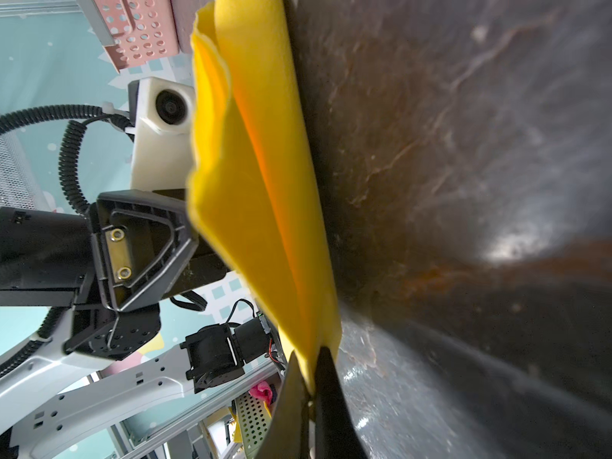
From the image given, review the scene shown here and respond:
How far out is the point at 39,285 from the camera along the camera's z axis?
20.0 cm

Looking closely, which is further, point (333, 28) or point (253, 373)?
point (253, 373)

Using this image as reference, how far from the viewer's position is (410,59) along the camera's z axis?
4.9cm

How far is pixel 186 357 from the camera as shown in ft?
1.351

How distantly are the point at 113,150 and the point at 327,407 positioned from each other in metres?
0.801

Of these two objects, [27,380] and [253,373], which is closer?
[27,380]

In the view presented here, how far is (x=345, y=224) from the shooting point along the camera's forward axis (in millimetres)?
98

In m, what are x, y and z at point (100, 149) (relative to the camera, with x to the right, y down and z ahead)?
(-0.510, -0.187, 0.647)

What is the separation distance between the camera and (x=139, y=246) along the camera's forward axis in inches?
6.03

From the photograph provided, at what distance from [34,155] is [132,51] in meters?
0.500

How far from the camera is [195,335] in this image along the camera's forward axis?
43.3 cm

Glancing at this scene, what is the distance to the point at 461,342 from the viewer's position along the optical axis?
0.211ft

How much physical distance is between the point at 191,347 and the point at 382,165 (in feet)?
1.475

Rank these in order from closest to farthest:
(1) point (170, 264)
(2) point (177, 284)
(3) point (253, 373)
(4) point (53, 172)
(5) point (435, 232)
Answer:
(5) point (435, 232) → (1) point (170, 264) → (2) point (177, 284) → (4) point (53, 172) → (3) point (253, 373)

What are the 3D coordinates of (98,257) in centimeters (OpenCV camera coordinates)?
(-12.5, 1.6, 16.0)

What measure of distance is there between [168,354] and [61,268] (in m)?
0.258

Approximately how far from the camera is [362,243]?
0.091 metres
